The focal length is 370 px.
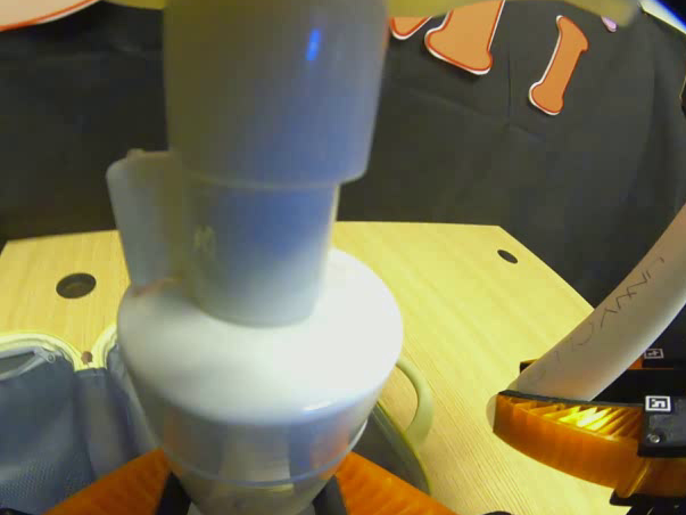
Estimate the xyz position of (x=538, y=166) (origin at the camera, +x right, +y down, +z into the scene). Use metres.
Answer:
(0.469, -0.244, 0.744)

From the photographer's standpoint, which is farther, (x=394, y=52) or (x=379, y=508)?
(x=394, y=52)

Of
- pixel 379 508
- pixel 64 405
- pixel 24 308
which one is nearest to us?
pixel 379 508

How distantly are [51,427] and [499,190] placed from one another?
0.880 metres

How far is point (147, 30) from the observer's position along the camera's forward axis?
0.286 meters

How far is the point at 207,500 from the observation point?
8.3cm

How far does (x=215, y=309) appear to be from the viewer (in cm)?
6.1

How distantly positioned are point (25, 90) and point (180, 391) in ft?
1.484

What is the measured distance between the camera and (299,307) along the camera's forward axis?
0.208ft

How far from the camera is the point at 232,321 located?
61 millimetres

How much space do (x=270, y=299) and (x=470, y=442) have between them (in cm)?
38.7

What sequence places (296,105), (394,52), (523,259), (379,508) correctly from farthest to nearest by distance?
(523,259) → (394,52) → (379,508) → (296,105)

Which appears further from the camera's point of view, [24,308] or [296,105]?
[24,308]

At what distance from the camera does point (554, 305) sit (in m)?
0.659

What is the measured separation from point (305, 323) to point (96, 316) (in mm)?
410

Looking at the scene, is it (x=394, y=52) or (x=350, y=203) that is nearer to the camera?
(x=394, y=52)

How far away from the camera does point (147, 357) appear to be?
5.6cm

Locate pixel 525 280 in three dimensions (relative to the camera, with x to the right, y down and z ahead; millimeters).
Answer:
(390, 44, 704)

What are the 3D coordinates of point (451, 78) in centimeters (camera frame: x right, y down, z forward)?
(19.4, -33.0, 51.4)

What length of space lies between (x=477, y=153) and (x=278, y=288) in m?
0.714

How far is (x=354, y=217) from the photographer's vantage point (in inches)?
26.39

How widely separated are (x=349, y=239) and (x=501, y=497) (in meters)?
0.504

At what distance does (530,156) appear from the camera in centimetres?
70.5
